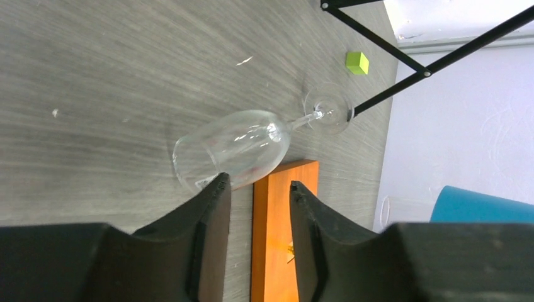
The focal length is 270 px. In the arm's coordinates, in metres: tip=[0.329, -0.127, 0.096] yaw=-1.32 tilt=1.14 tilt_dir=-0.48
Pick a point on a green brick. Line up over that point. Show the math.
Green brick: pixel (356, 63)
Spot straight below the gripper: (165, 168)
Gap right in the picture ~ 0.360 m
Gap up in the picture ~ 0.128 m
Picture right, in the arm's axes = (cos(yaw), sin(yaw)) = (cos(-1.32), sin(-1.32)) = (0.248, -0.969)
Picture up, in the arm's axes = (-sin(yaw), cos(yaw)) = (0.969, 0.248)
Move = gap right * picture right + gap up * picture up = 0.360 * (0.248, -0.969) + 0.128 * (0.969, 0.248) = (0.213, -0.317) m
New position = tip + move = (0.329, -0.127) + (0.213, -0.317) = (0.542, -0.444) m
Distance to move = sqrt(0.213**2 + (-0.317)**2) = 0.382 m
Lined up before moving (within 0.02 m)? 0.382 >= 0.02, so no
